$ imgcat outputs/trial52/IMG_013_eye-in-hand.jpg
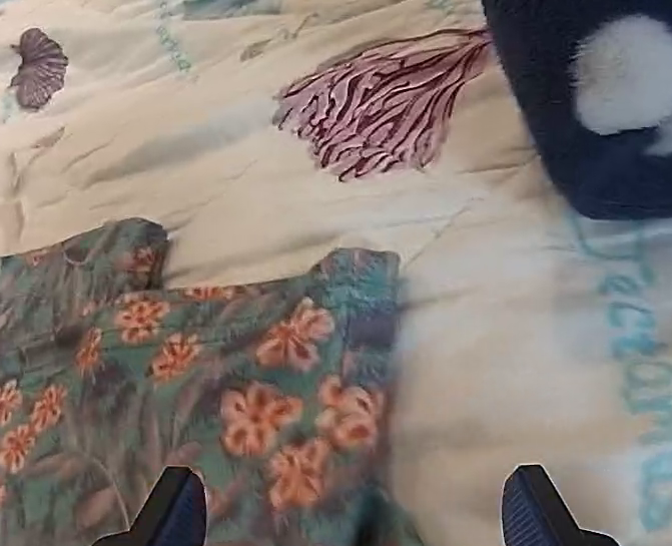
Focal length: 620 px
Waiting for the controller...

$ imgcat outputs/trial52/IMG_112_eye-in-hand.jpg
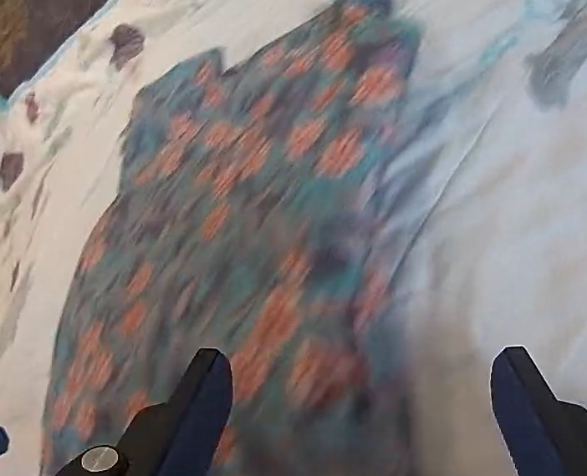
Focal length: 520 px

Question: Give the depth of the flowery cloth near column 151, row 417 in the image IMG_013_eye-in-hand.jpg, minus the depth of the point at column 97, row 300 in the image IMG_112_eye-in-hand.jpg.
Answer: -4.9 inches.

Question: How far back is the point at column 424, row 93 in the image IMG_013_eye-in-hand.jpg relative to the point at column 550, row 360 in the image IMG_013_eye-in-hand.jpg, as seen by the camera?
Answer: 3.2 inches.

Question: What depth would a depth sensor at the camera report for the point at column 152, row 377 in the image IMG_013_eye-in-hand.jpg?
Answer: 7.3 inches.

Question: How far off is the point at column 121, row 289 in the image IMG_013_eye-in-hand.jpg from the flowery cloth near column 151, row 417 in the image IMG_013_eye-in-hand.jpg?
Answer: 2.4 inches.

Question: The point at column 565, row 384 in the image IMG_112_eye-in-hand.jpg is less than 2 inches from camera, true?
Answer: No.

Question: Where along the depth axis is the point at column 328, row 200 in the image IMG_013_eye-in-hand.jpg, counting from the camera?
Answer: 8.1 inches.

